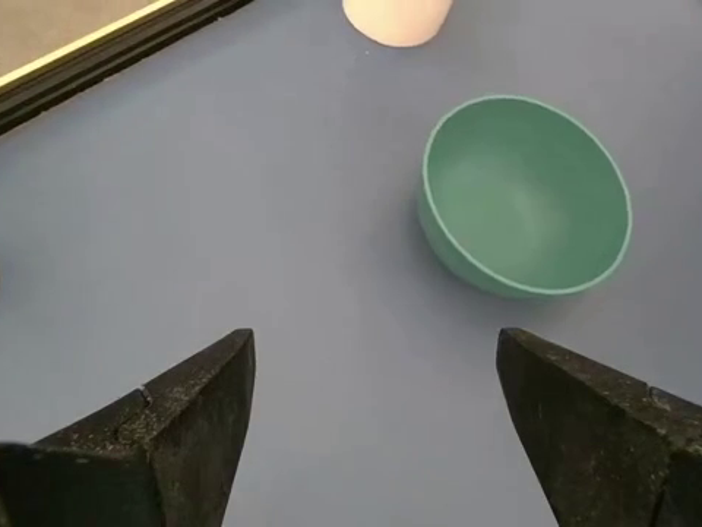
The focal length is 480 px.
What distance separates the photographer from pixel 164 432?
0.061 metres

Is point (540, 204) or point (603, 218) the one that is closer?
point (603, 218)

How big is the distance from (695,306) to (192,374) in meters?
0.462

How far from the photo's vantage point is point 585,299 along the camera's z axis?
39.0 cm

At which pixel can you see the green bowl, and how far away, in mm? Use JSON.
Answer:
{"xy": [528, 198], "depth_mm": 395}

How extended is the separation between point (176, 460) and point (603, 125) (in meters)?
0.510

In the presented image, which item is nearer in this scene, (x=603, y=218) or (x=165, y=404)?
(x=165, y=404)

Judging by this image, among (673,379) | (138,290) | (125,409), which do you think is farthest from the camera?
(673,379)

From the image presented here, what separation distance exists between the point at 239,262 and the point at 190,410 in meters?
0.278

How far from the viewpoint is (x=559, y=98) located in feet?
1.533

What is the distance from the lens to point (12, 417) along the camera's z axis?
27.4cm

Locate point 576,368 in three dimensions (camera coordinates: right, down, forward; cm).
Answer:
(3.9, 1.8, 8.3)

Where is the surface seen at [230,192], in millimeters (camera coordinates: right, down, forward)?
(-92, -54, 358)

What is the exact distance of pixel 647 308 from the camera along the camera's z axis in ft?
1.312

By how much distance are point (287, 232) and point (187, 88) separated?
150mm

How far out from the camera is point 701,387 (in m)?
0.383

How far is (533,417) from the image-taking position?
9.1 centimetres

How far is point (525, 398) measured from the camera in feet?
0.308
